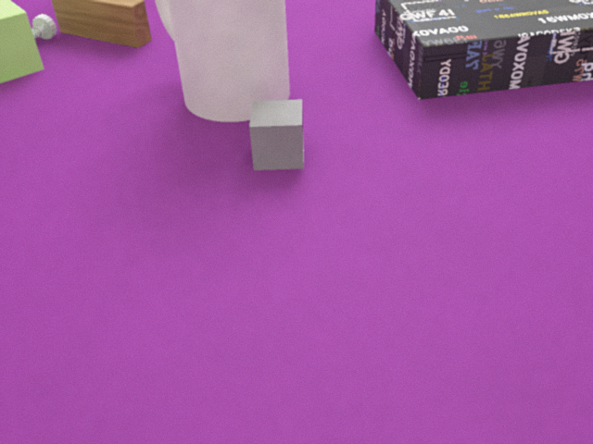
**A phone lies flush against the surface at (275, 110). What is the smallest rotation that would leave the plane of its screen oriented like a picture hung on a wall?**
approximately 90°

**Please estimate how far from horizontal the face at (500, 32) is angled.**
approximately 1°

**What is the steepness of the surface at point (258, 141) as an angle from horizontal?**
approximately 90°

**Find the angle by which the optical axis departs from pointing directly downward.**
approximately 51°

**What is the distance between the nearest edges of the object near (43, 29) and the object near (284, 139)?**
approximately 0.244 meters

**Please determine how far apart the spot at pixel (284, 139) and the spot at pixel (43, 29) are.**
approximately 0.285 meters

